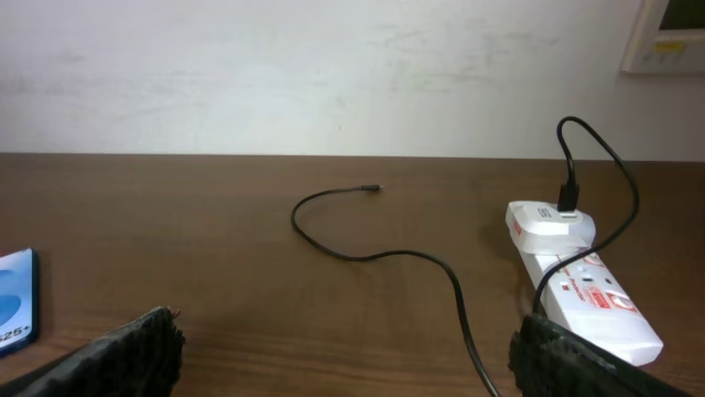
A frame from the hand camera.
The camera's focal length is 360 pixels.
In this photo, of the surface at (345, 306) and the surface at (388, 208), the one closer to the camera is the surface at (345, 306).
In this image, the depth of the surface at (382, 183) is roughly 53.8 cm.
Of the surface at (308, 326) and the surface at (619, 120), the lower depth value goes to the surface at (308, 326).
